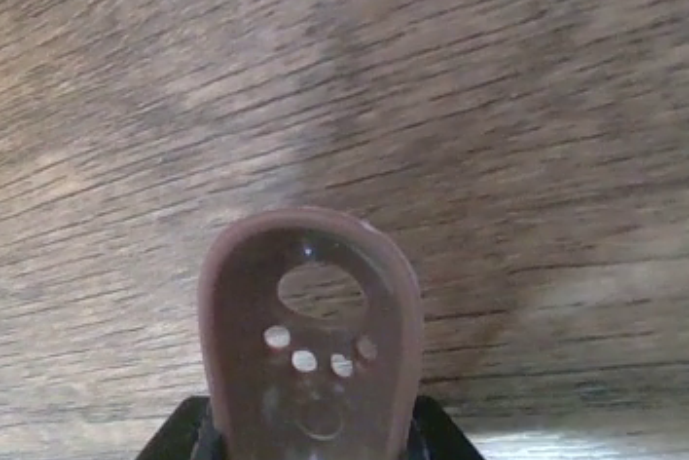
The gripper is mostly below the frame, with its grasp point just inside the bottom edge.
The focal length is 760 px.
Move the jaws to point at the handle at (x=312, y=342): how far each way?
=> right by 0 millimetres, up by 13 millimetres
